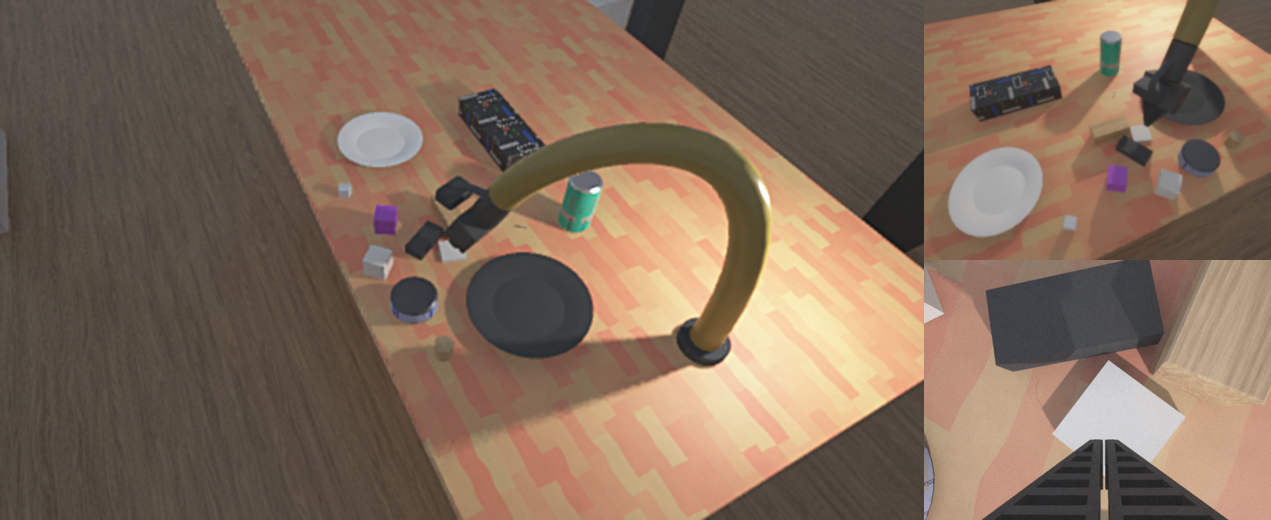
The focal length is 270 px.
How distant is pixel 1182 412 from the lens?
5.42 inches

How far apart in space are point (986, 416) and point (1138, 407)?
0.08m

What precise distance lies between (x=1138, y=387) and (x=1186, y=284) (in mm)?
63

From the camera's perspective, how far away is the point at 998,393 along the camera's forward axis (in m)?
0.15

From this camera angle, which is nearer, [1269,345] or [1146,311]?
[1269,345]

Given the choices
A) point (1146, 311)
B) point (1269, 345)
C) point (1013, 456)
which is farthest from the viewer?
point (1013, 456)

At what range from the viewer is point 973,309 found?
0.503 ft

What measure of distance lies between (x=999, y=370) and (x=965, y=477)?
0.201ft

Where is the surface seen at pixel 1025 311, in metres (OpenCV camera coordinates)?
(-0.034, -0.038, 0.128)

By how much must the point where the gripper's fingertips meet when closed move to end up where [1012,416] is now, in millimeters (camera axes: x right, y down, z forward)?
(-49, -10, 39)

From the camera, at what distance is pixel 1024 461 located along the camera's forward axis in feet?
0.47

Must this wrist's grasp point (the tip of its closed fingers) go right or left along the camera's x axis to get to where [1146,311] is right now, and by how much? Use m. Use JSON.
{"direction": "right", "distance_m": 0.020}

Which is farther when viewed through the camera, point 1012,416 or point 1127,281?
point 1012,416

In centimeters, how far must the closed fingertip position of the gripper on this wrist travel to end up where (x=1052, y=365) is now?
6.1

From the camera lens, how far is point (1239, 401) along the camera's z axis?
0.353 ft

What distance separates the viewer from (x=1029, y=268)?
0.499ft

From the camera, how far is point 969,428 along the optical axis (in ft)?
0.48

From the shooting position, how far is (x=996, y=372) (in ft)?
0.49

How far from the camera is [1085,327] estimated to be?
0.12 metres

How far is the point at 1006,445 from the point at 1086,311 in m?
0.08

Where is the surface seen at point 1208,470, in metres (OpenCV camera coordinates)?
(0.056, 0.041, 0.134)

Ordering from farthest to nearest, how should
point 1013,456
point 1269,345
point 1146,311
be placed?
point 1013,456
point 1146,311
point 1269,345

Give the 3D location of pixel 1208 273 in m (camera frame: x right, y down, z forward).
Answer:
(0.042, -0.044, 0.101)

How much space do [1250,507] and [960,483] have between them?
0.15m

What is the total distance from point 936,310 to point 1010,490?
0.352ft
